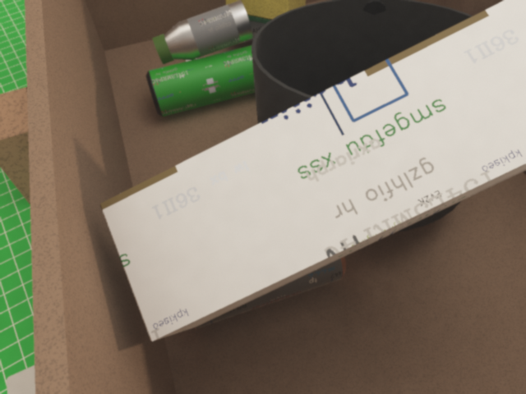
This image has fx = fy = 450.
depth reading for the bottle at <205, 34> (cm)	48.5
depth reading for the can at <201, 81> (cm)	49.9
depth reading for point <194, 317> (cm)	20.7
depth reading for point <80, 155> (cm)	25.7
